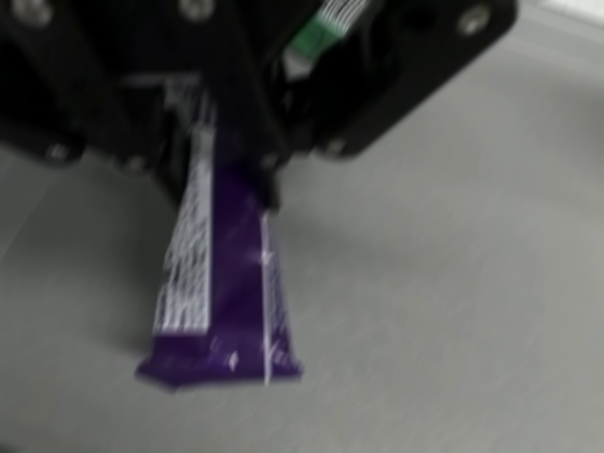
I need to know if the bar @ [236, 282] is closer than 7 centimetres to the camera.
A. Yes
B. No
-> B
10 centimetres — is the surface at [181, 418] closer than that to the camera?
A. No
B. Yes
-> A
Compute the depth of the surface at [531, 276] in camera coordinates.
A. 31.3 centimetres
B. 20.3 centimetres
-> B
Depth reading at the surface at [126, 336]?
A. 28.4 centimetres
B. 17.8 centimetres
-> B
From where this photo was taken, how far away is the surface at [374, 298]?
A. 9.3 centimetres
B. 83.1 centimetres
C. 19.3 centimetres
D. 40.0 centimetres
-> C
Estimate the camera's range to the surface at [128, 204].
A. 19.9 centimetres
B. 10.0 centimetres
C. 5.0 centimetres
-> A
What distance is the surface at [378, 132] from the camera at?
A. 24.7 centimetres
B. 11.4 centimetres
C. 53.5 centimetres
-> B
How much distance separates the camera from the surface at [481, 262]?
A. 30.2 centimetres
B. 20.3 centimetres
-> B
